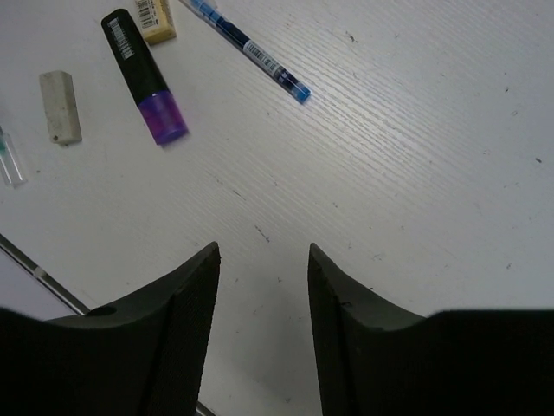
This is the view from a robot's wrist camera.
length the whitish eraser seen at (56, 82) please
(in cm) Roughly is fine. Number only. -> 6
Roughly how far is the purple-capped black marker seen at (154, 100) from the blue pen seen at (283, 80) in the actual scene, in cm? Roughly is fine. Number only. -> 10
